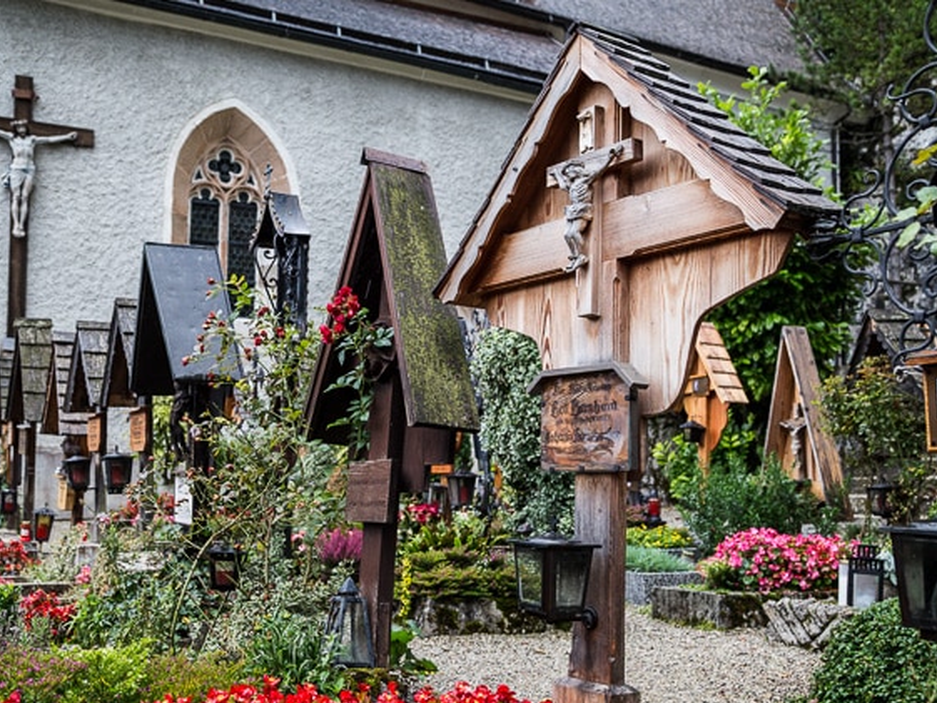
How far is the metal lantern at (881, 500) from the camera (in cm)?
948.0
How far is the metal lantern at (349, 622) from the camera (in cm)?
415.6
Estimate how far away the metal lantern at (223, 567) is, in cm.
559.8
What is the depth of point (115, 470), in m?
7.637
